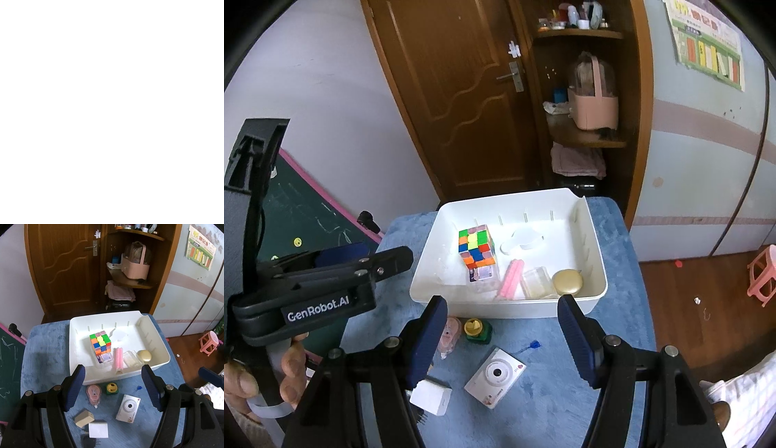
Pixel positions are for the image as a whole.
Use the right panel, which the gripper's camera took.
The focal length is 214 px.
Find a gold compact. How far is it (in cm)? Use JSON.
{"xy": [567, 282], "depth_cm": 35.2}
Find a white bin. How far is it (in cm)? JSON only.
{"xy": [428, 276], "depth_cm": 38.2}
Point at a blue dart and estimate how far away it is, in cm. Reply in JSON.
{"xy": [531, 346], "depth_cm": 31.0}
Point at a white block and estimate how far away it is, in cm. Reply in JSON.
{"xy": [430, 398], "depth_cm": 25.1}
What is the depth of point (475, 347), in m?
0.326
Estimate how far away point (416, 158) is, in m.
1.324
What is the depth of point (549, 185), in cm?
143.4
